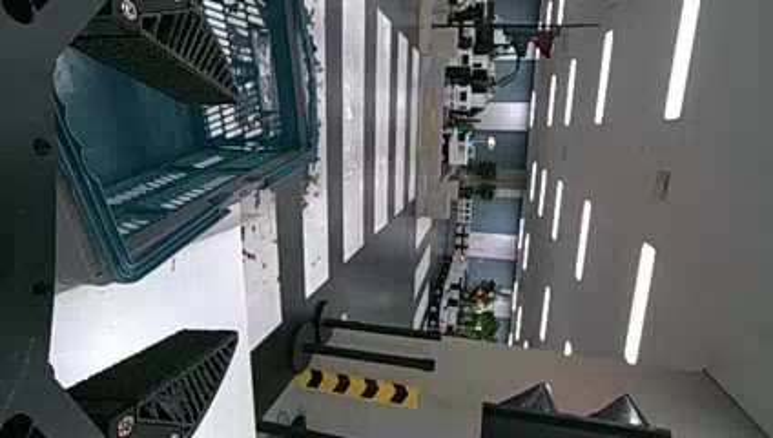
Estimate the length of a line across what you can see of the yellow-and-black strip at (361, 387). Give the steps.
True size: about 78.0 cm
Edge pixels: (299, 376), (416, 398)
Size in pixels = sqrt((416 - 299)^2 + (398 - 376)^2) = 119 px
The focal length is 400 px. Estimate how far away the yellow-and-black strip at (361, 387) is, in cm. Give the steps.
Distance = focal length * true size / size in pixels = 400 * 78.0 / 119 = 262.2 cm
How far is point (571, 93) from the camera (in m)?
7.752
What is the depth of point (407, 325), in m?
6.669
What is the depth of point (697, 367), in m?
2.804
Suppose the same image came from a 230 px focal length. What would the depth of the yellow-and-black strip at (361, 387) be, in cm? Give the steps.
Distance = focal length * true size / size in pixels = 230 * 78.0 / 119 = 150.8 cm
